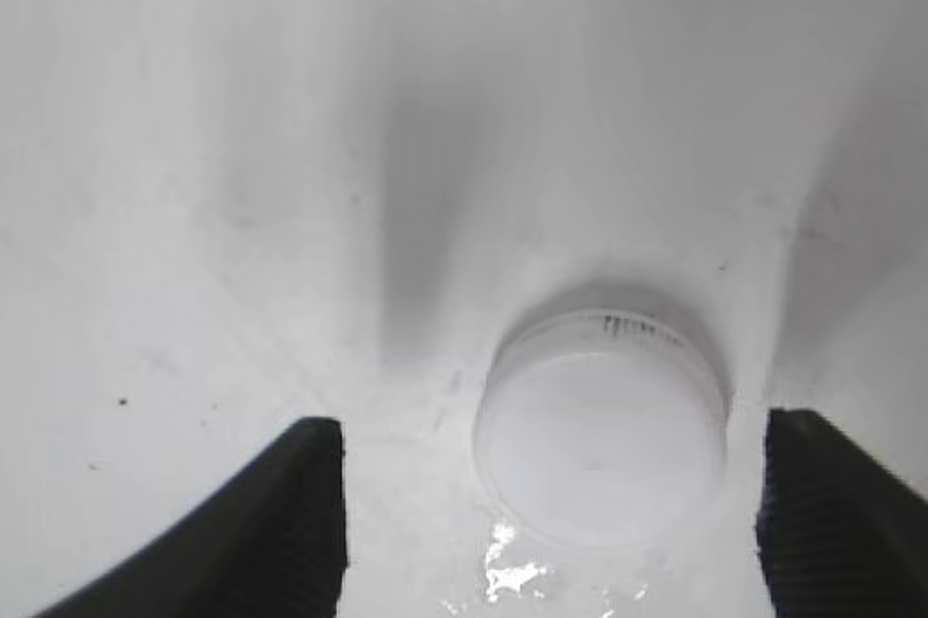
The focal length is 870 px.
* **forward reach from the jaw tips to the cap @ (599,424):** 0.4 inches
* **the cap @ (599,424) side-to-side offset from the jaws:** 0.3 inches right
